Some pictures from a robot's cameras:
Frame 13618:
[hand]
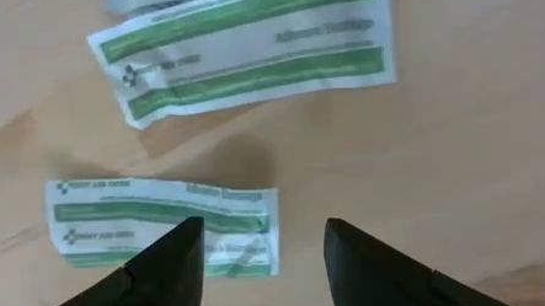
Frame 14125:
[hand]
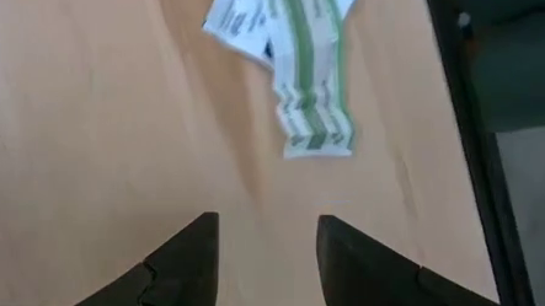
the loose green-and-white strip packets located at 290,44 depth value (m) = 0.149
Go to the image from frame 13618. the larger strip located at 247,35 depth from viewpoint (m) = 0.122
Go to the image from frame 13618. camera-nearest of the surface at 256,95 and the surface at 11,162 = surface at 256,95
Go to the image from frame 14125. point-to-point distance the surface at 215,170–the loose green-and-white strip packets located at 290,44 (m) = 0.055
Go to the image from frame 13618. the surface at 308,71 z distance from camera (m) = 0.122
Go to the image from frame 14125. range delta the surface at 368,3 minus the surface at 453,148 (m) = -0.027
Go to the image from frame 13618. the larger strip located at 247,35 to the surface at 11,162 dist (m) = 0.111
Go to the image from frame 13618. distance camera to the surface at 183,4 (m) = 0.123
